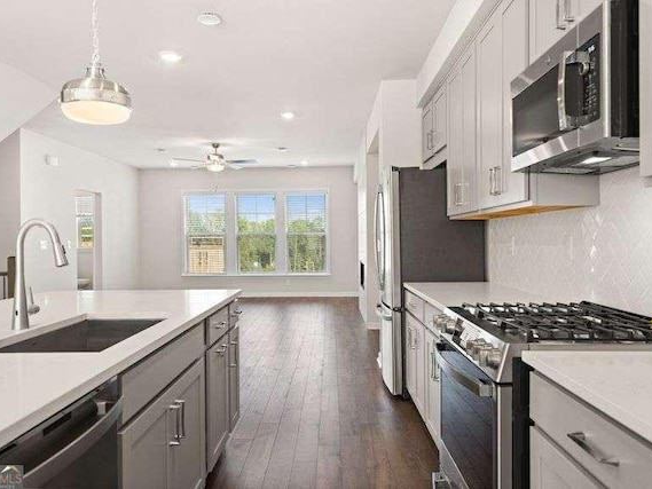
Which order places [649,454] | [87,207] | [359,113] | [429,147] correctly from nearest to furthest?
[649,454] < [429,147] < [359,113] < [87,207]

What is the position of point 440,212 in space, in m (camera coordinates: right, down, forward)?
(0.85, -0.24, 3.80)

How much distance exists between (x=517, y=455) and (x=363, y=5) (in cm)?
283

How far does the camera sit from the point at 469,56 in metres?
3.12

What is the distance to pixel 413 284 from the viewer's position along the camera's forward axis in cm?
361

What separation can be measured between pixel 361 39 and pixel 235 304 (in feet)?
7.30

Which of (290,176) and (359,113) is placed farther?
(290,176)

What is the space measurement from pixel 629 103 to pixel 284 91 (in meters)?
4.08

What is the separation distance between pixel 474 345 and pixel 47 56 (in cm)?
412

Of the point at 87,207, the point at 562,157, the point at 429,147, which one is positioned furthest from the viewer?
the point at 87,207

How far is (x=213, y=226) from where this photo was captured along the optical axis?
35.3ft

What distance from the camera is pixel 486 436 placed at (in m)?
1.72

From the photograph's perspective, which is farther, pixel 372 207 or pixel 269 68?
pixel 372 207

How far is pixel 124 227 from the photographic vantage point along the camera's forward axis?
397 inches

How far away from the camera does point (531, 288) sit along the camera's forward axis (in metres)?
3.01

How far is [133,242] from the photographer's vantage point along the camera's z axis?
10.5 m

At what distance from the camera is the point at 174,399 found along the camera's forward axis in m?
1.85

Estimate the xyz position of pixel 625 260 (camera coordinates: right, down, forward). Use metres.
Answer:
(1.22, 0.07, 2.09)

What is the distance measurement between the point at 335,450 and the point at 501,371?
165 cm

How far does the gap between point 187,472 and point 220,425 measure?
600 millimetres

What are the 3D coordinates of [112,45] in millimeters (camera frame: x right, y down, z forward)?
(-1643, -1537, 3904)

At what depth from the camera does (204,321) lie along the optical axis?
93.0 inches

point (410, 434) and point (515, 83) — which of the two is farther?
point (410, 434)
